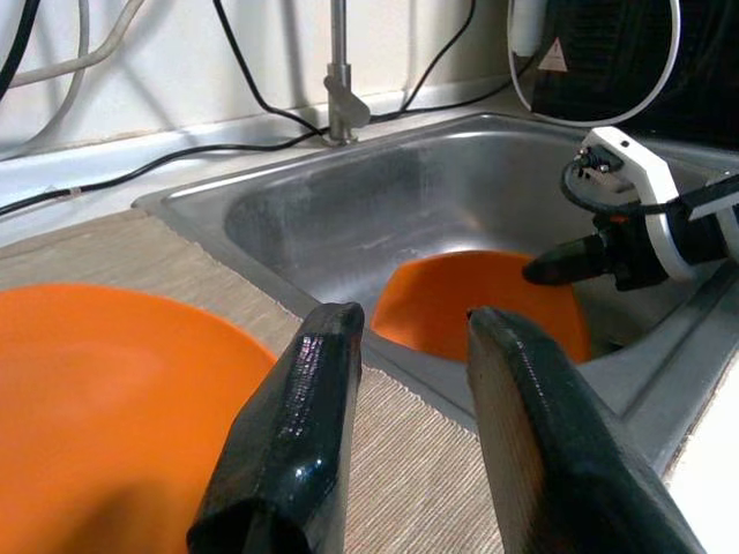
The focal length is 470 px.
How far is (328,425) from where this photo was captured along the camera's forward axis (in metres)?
0.062

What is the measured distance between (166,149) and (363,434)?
40.5 cm

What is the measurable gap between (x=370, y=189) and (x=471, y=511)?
1.444 ft

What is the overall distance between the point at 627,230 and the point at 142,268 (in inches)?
12.78

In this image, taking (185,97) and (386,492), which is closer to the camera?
(386,492)

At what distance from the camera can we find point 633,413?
0.202 m

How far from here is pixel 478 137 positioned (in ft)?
2.049

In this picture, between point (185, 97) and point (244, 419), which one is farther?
point (185, 97)

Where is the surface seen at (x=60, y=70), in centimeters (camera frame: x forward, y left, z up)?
(34.5, 23.2, 15.8)

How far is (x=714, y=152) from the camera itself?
1.739 feet

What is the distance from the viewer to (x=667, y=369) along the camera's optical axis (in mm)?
226

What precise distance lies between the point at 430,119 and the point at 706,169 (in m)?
0.347

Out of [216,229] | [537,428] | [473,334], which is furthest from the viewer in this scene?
[216,229]

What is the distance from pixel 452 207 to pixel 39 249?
48.6cm

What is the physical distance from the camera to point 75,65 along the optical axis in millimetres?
347

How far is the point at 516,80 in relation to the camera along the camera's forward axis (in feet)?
2.302

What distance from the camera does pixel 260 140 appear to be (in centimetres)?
53.8

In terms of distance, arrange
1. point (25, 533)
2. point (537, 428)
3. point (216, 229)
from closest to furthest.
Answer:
point (537, 428), point (25, 533), point (216, 229)

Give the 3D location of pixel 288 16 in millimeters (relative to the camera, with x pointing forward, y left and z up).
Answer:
(520, 95, 299)

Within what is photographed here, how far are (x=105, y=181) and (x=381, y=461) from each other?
0.395 m

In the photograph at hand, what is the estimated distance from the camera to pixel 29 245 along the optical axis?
1.071 feet

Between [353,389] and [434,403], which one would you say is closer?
[353,389]

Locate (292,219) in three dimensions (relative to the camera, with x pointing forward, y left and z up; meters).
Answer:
(0.487, 0.083, 0.065)
